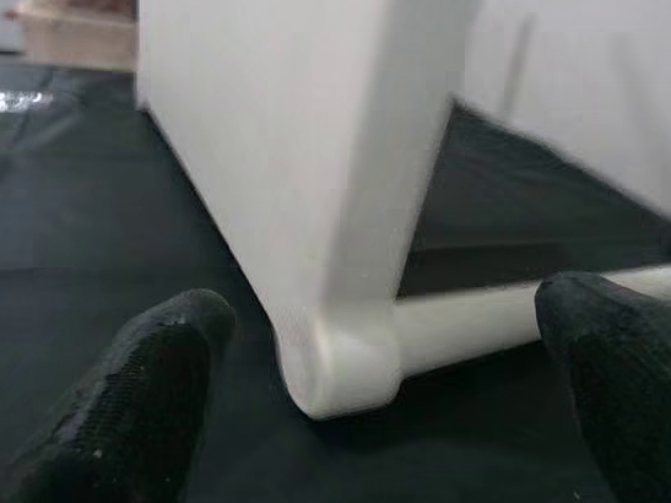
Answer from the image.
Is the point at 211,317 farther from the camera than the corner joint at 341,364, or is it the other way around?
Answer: The corner joint at 341,364.
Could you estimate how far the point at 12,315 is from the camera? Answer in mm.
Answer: Roughly 255 mm.
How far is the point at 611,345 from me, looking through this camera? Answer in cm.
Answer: Roughly 7.4 cm.
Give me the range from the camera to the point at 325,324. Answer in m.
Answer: Roughly 0.224 m.
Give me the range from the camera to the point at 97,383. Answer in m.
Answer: Roughly 0.068 m.
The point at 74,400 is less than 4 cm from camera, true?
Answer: No.
